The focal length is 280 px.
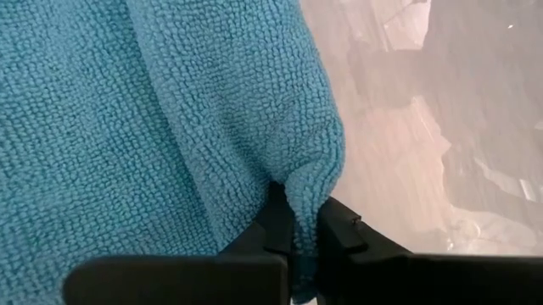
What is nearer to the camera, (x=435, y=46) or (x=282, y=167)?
(x=282, y=167)

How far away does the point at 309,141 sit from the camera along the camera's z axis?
3.63 inches

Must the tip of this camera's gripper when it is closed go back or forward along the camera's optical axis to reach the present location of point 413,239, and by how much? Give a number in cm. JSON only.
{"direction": "forward", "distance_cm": 2.9}

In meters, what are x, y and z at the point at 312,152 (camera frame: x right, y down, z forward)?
(0.013, -0.001, 0.092)

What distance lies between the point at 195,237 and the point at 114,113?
0.057 m

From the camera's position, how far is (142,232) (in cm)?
10.3

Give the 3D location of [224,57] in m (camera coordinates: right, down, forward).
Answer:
(-0.017, -0.034, 0.096)

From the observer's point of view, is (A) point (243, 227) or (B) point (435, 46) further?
(B) point (435, 46)

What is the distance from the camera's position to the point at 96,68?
102 millimetres

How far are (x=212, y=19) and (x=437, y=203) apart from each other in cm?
14.1

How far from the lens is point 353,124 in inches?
5.06

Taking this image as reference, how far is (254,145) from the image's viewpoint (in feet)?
0.328

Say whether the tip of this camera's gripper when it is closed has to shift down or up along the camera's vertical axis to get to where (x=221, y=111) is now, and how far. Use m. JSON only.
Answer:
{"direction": "up", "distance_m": 0.035}

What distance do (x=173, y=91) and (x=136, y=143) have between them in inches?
1.05

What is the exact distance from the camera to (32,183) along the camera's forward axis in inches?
3.72

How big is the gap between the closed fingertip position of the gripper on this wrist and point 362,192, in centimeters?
3.7

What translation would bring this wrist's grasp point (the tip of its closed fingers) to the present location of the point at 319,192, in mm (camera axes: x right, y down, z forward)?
(4, -7, -23)

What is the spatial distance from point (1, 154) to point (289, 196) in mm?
98

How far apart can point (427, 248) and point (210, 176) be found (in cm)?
11.9

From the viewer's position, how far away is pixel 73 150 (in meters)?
0.099

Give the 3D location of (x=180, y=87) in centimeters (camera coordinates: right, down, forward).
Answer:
(-3.3, -2.4, 9.6)

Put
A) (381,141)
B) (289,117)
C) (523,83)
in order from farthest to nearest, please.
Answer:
(523,83), (381,141), (289,117)

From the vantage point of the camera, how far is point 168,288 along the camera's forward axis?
0.036 meters

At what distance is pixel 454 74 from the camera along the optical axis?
156mm

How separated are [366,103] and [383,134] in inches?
0.69

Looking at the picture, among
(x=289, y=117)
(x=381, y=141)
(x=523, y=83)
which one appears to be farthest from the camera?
(x=523, y=83)

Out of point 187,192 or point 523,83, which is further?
point 523,83
